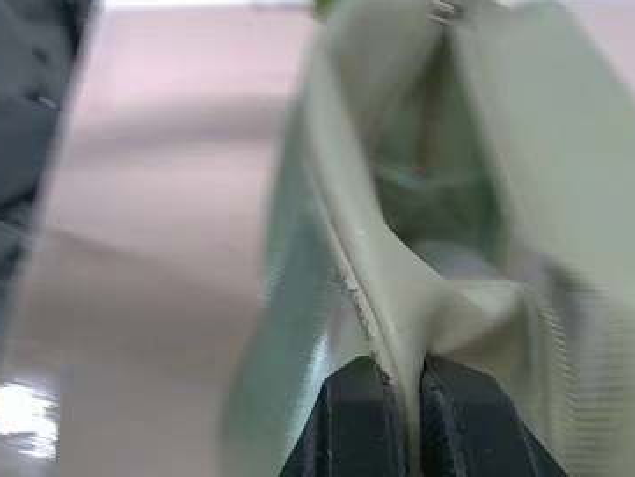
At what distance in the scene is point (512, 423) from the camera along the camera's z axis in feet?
0.239

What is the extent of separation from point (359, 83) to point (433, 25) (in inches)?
0.99

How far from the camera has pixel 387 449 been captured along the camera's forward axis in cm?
6.9

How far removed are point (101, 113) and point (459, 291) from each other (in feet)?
1.461

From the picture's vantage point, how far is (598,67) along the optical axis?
17.5 cm

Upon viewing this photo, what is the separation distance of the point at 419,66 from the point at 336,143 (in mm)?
59

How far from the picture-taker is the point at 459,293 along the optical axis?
10.0cm

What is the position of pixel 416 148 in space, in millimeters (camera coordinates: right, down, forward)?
(25, -22, 176)

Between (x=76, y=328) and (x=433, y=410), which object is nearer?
(x=433, y=410)

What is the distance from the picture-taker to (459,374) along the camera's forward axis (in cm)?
8.5

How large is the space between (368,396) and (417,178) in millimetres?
108

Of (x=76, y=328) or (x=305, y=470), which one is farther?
(x=76, y=328)

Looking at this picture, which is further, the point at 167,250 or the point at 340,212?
the point at 167,250

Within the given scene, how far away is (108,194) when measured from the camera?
41.3 centimetres

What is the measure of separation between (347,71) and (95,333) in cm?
20.8

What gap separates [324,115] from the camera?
0.126 m

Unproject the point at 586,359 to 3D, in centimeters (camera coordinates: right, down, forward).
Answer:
(4.1, 1.9, 10.4)

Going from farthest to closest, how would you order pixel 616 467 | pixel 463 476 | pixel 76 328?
pixel 76 328 → pixel 616 467 → pixel 463 476

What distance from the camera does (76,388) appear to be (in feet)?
0.947

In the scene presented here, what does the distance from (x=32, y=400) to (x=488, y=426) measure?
0.256 meters

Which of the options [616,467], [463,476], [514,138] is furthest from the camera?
[514,138]

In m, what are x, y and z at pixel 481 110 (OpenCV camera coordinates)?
(0.034, -0.027, 0.148)

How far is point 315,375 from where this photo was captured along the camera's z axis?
4.47 inches
